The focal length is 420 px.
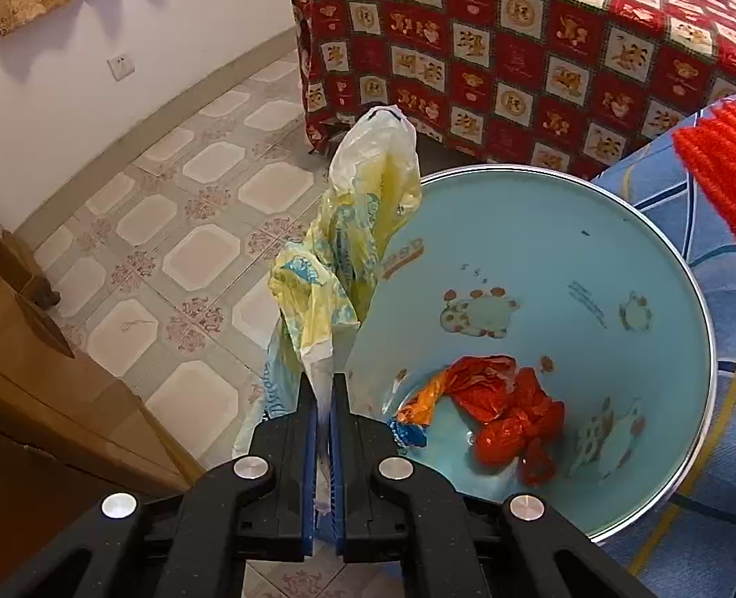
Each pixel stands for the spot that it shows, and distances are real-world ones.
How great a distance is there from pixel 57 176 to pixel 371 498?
1598 millimetres

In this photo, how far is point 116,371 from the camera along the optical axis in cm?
87.6

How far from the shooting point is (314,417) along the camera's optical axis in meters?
0.097

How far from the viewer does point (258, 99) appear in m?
1.487

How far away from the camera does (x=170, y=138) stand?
1.416 meters

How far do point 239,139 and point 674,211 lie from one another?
1.367 meters

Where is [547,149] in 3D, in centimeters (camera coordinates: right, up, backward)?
(37.2, 29.7, -76.6)

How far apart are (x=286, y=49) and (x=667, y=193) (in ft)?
6.225

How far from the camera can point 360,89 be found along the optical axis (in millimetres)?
945

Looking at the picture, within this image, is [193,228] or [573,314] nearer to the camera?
[573,314]

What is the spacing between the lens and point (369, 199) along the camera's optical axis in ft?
0.406

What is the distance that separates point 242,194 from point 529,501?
1.223 m

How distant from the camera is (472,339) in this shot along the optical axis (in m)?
0.388

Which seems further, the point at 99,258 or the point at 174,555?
the point at 99,258

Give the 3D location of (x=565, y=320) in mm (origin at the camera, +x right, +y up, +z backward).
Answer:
(158, -18, -311)

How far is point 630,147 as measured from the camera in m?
0.636

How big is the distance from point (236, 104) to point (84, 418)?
1.443m

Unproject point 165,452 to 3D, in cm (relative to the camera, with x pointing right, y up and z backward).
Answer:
(-33.1, -26.3, -61.5)

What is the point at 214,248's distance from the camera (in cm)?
106.3

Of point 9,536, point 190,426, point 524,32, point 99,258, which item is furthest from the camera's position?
point 99,258

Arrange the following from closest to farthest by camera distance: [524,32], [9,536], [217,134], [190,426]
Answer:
[9,536]
[524,32]
[190,426]
[217,134]

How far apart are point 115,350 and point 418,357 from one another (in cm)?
85.6

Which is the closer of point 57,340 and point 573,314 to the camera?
point 573,314
